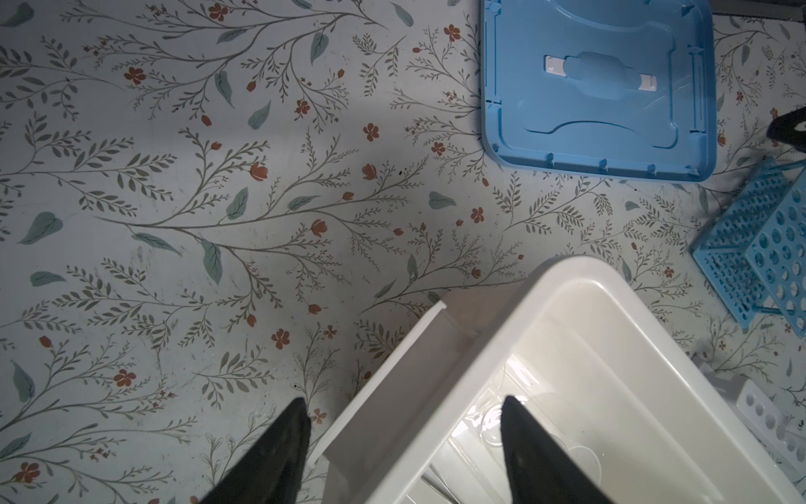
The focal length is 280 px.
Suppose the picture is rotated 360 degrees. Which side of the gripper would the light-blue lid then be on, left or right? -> right
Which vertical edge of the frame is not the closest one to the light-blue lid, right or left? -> left
